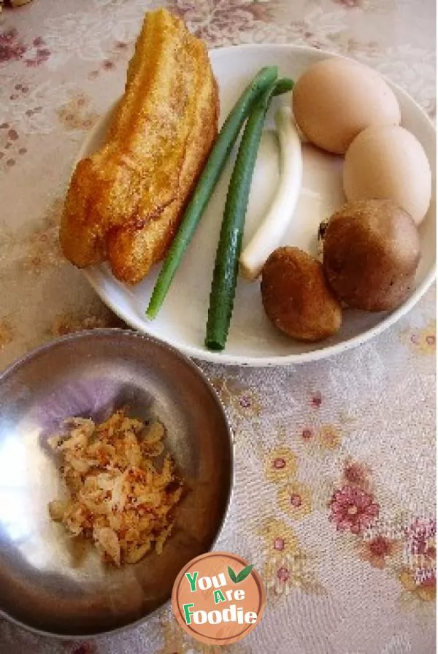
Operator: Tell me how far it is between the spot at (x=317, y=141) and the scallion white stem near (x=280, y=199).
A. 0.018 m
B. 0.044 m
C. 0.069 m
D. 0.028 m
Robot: B
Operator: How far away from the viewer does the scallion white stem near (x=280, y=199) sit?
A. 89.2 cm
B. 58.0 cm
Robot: B
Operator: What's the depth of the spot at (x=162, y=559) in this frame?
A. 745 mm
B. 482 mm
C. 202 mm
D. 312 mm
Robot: B
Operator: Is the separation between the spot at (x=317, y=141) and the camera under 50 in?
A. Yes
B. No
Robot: A
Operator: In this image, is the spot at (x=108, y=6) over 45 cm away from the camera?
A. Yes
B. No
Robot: A
